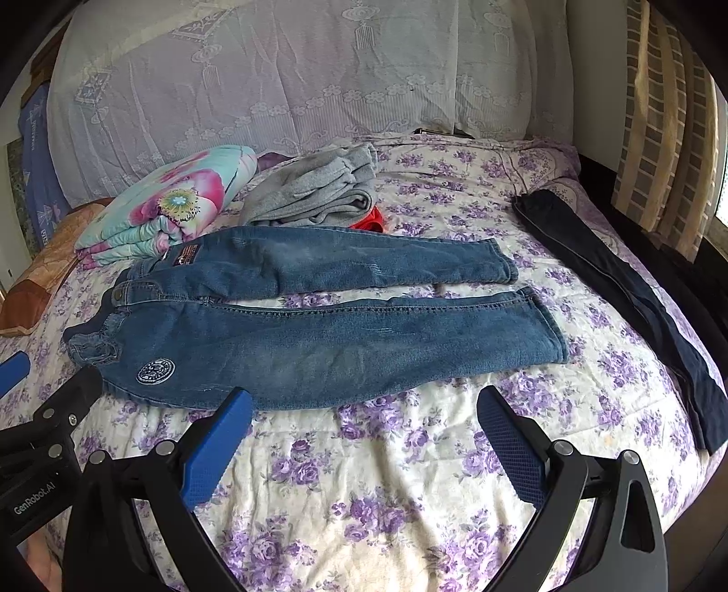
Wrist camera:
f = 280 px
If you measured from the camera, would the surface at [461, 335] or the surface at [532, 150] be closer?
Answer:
The surface at [461, 335], it seems.
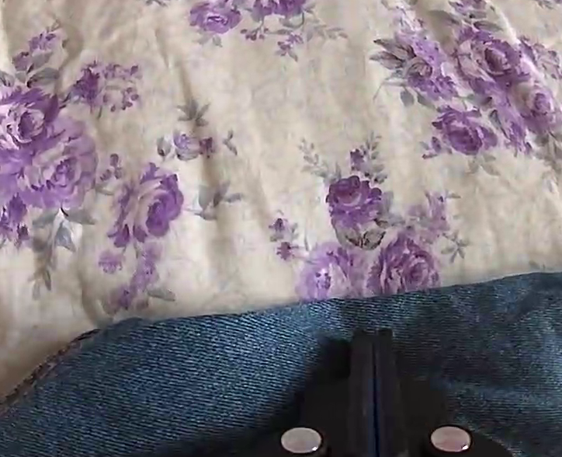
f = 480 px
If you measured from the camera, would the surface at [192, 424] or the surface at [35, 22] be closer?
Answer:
The surface at [192, 424], it seems.
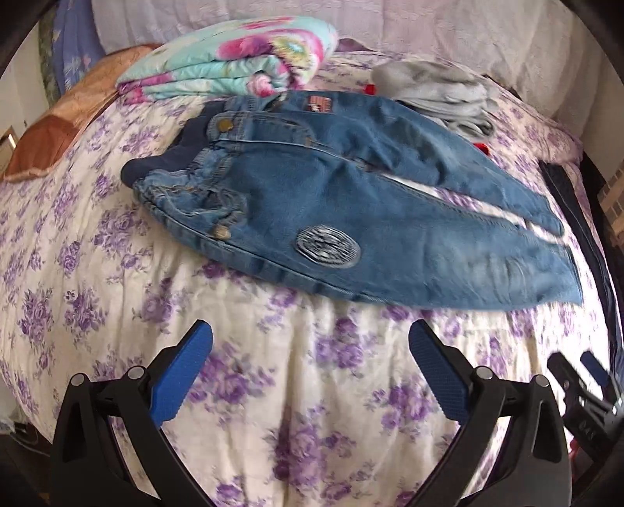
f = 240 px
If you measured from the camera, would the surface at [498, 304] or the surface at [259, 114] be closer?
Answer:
The surface at [498, 304], it seems.
